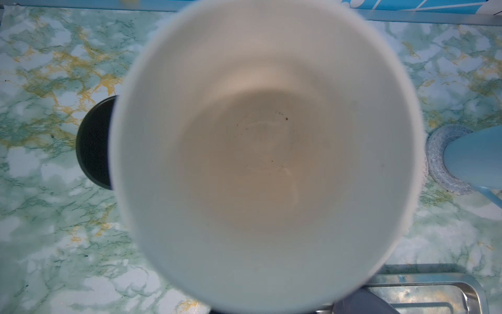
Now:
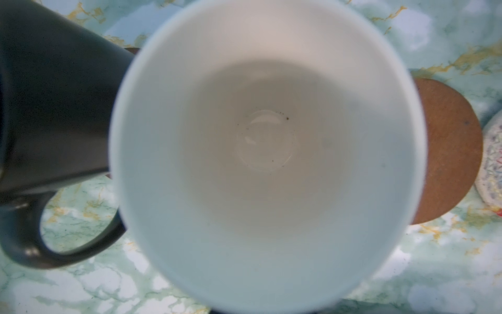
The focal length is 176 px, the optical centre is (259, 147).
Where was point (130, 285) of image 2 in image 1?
[155, 280]
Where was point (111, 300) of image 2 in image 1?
[138, 296]
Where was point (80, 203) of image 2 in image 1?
[122, 218]
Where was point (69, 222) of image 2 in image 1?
[112, 233]
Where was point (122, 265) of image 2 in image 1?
[149, 264]
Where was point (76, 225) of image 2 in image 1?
[117, 235]
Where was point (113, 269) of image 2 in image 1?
[142, 268]
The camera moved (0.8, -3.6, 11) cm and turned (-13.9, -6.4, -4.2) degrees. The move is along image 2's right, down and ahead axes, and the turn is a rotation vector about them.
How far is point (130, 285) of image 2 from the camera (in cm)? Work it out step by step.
In image 1: (155, 280)
Lens distortion: small, but non-square pixels can throw off triangulation
Estimated depth ≈ 18.0 cm
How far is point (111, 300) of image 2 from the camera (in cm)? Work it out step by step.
In image 1: (138, 296)
Lens distortion: small, but non-square pixels can throw off triangulation
Estimated depth ≈ 18.4 cm
